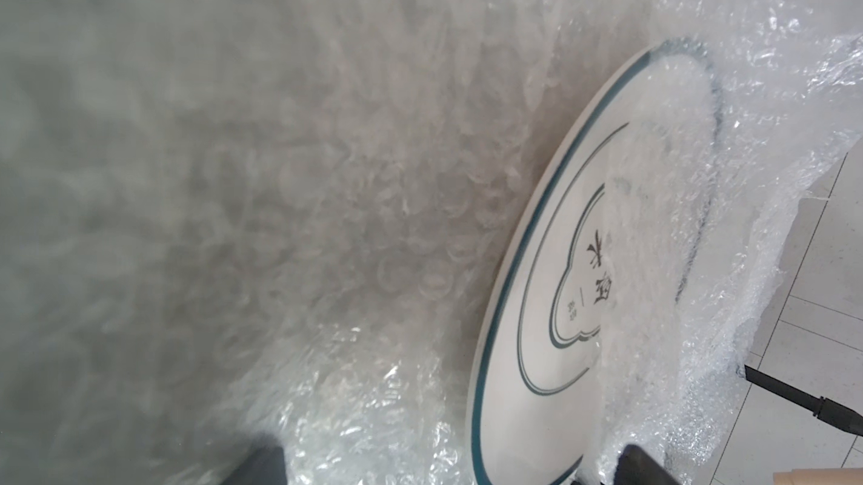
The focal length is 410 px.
[request] Compute the depth of the bubble wrap located at (245, 73) in camera coordinates. Use mm. Roughly is fine. Just the number.
[reply] 64
[request] Does the ray from the fingers go within 40 mm of the bubble wrap located at (245, 73)? Answer yes or no.
[reply] No
